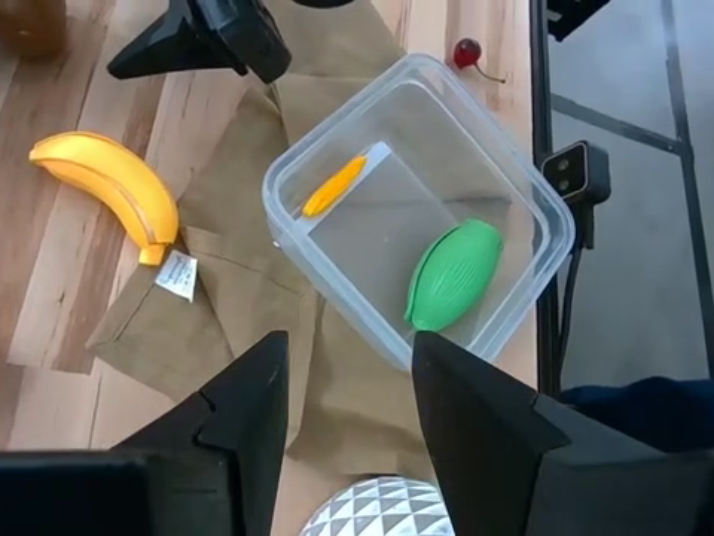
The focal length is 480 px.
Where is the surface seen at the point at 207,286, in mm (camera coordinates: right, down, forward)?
(-91, 11, 286)

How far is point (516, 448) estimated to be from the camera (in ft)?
0.212

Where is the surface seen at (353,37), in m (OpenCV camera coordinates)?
(-0.004, -0.188, 0.395)

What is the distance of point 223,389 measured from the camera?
7.4 cm

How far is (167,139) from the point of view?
0.315 meters

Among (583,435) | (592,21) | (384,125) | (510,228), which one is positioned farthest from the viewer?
(592,21)

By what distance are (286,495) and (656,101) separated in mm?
2406

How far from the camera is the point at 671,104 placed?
2.171m

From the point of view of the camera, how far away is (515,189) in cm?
35.9

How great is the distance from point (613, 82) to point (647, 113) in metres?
0.197

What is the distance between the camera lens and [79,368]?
0.259 meters

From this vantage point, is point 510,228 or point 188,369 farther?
point 510,228

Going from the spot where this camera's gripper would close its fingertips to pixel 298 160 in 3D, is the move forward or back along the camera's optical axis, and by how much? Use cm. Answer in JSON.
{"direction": "forward", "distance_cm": 16.1}

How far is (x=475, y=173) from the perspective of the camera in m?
0.370

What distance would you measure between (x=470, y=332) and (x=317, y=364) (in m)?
0.108

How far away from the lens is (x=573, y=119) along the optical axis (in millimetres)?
1879

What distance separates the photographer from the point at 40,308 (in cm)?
25.9

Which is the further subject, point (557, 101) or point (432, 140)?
point (557, 101)

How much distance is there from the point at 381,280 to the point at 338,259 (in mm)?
35

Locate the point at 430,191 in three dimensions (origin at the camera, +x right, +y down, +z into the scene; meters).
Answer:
(0.057, -0.060, 0.387)

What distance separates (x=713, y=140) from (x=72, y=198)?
263.3 cm

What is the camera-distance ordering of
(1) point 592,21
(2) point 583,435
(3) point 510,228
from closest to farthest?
1. (2) point 583,435
2. (3) point 510,228
3. (1) point 592,21

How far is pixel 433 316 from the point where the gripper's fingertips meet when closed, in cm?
21.9

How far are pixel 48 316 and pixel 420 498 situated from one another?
23.3 cm

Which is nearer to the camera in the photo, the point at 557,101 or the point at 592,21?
the point at 557,101

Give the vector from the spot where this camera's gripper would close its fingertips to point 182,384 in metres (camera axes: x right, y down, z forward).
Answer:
(-0.105, 0.050, 0.169)

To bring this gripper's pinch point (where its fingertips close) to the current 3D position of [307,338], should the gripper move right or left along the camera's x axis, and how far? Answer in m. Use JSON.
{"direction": "left", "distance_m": 0.033}
